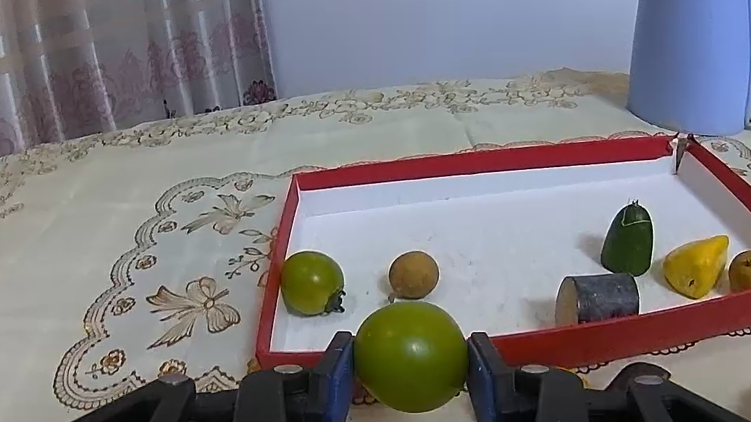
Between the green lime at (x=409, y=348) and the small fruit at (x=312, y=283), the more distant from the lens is the small fruit.
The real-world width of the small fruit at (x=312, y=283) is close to 0.035 m.
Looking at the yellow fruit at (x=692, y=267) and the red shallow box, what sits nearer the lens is the yellow fruit.
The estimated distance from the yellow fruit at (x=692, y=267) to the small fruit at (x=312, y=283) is 0.213 m.
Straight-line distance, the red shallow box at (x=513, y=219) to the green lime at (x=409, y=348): 0.242 m.
